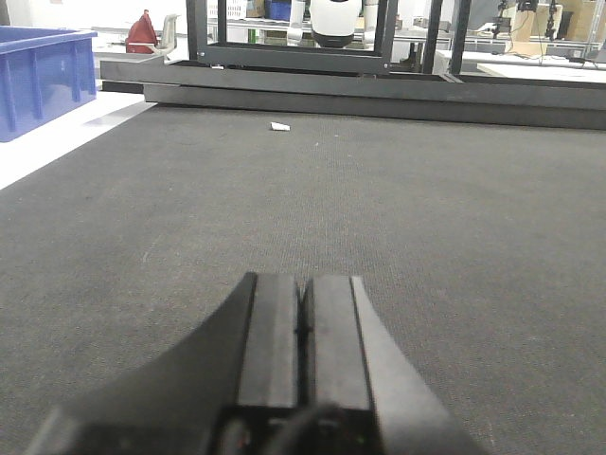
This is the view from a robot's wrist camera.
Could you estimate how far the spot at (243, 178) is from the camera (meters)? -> Around 0.604 meters.
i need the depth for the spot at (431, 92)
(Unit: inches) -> About 36.7 inches.
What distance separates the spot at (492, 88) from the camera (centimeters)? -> Approximately 92.2 centimeters.
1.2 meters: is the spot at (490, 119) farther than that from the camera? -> No.
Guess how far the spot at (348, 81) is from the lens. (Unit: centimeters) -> I'd estimate 93.5 centimeters.
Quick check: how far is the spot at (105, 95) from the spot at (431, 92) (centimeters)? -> Around 76.9 centimeters.
